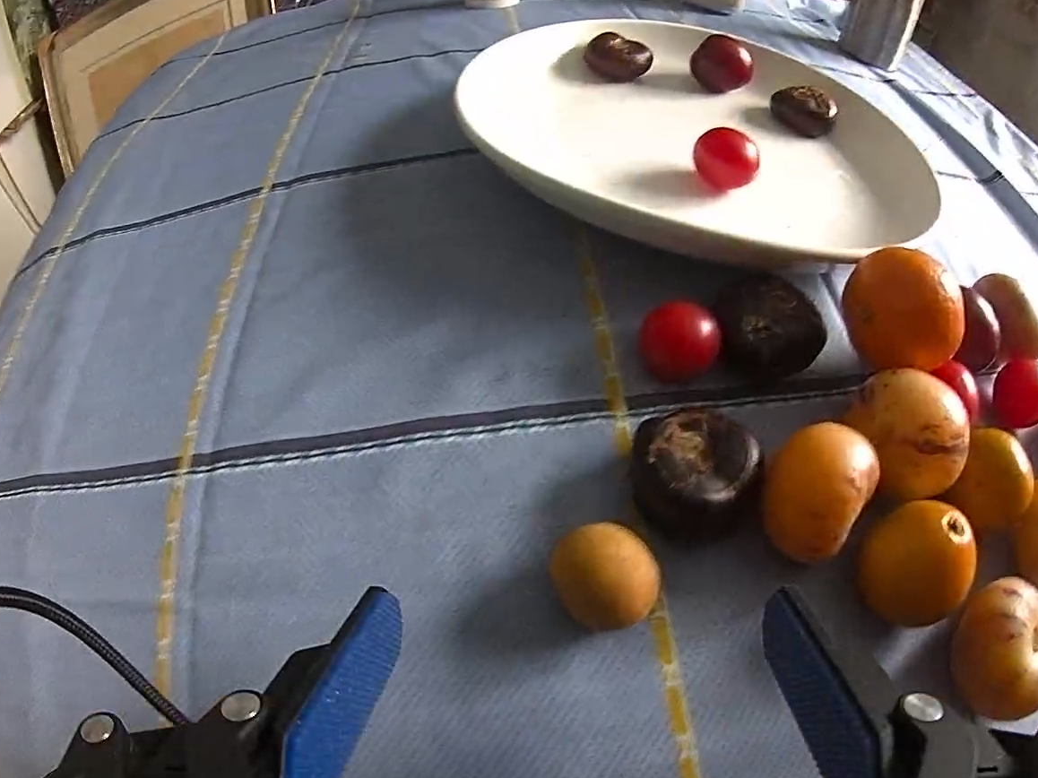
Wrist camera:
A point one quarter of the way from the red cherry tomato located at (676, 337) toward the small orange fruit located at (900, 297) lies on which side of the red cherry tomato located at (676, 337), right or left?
right

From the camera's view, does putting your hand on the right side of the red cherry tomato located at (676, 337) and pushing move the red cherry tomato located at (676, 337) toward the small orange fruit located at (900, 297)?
no

